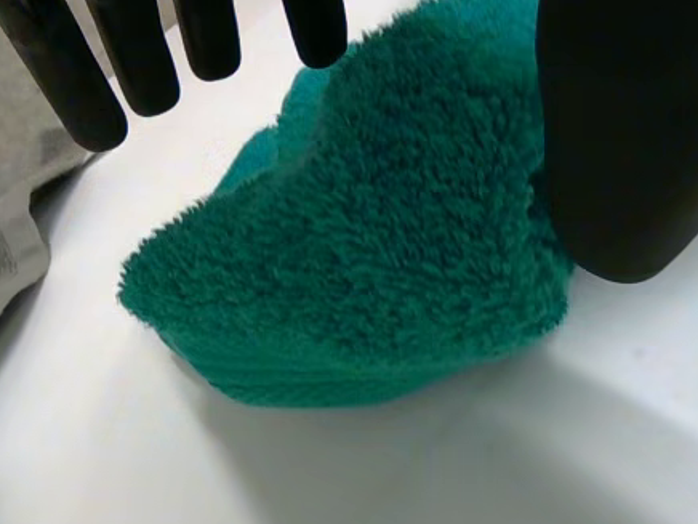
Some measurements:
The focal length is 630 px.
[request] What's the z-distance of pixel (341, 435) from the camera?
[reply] Approximately 196 mm
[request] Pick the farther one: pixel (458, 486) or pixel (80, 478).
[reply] Pixel (80, 478)
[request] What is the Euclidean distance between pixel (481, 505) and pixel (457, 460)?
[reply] Approximately 14 mm
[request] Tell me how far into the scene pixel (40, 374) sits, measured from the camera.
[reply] Approximately 277 mm
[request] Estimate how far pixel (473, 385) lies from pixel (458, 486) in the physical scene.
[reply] Approximately 30 mm
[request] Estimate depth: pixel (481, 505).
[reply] Approximately 172 mm
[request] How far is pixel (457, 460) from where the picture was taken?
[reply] Approximately 181 mm
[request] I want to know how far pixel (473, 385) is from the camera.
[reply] Approximately 194 mm
